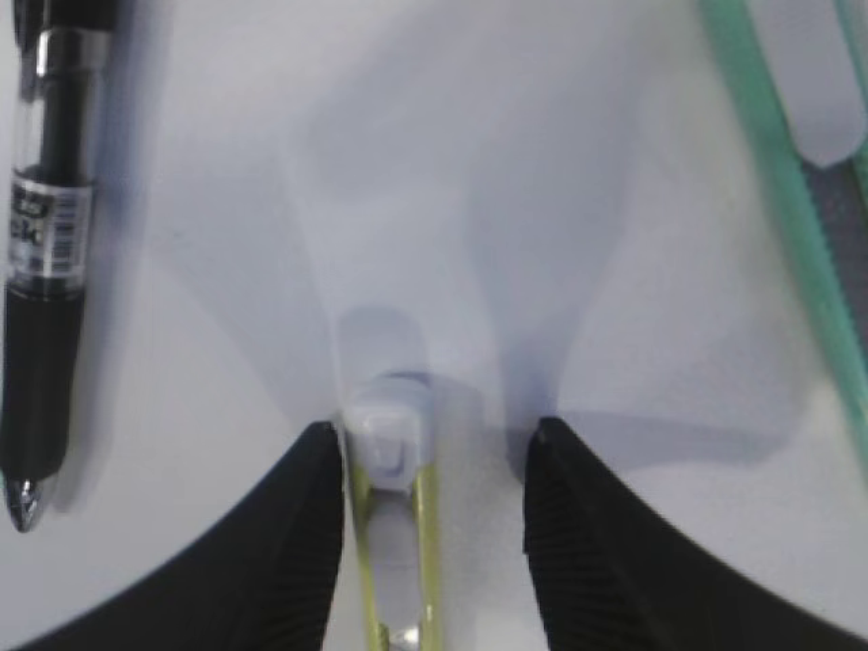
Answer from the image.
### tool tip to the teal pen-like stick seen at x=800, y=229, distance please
It measures 6.9 centimetres.

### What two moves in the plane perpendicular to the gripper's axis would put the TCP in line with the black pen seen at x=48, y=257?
You'd go 6.0 centimetres to the left and 3.6 centimetres up.

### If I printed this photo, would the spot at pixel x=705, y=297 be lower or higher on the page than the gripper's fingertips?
The spot at pixel x=705, y=297 is higher in the photo.

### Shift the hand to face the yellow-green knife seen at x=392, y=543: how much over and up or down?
Correction is 0.7 centimetres to the left and 1.4 centimetres down.

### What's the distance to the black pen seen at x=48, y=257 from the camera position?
10.5 centimetres from the camera.

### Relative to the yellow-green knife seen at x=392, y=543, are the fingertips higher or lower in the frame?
The fingertips are higher in the frame.

